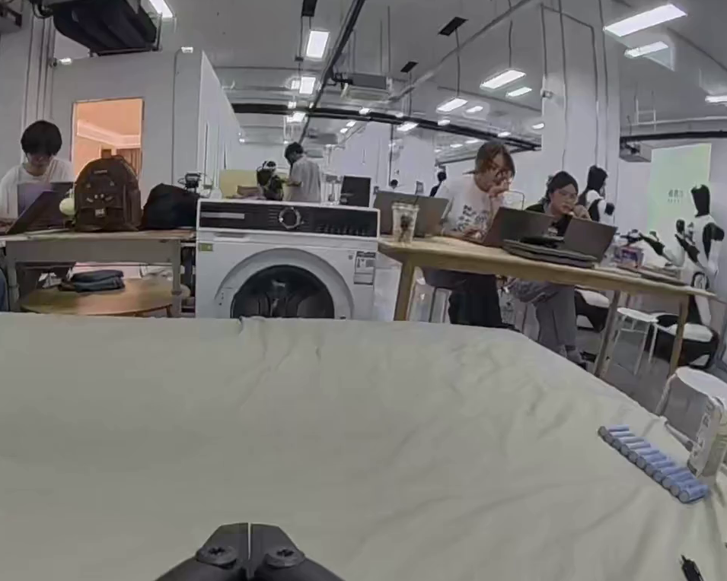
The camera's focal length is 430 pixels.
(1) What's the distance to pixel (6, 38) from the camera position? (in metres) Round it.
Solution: About 3.93 metres from the camera.
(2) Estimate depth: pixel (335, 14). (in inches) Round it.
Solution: It's roughly 279 inches from the lens.
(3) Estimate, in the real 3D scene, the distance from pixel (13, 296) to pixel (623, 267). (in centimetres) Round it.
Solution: Roughly 272 centimetres.
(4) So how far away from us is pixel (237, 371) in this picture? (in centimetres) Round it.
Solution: Roughly 65 centimetres from the viewpoint.
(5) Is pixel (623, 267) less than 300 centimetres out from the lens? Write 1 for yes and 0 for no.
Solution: 1
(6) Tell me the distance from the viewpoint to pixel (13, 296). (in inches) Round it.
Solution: It's 56 inches away.
